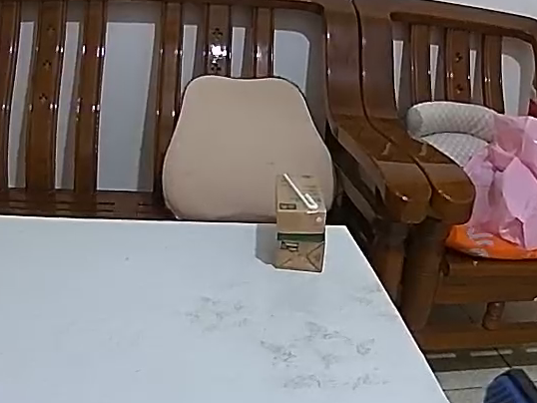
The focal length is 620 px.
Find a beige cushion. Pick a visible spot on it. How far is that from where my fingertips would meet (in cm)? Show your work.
Where the fingertips would meet: pixel (249, 379), depth ~ 12.9 cm
Beige cushion: pixel (240, 135), depth ~ 147.5 cm
Forward = object depth - fingertip depth = 147.5 - 12.9 = 134.6 cm
Right of the fingertips ~ -1.1 cm
Down from the fingertips ~ -21.8 cm
Total distance = sqrt(forward**2 + right**2 + down**2) = sqrt(134.6**2 + (-1.1)**2 + (-21.8)**2) = 136.4 cm
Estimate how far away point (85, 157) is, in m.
1.59
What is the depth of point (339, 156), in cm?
150.5
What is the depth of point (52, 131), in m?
1.57
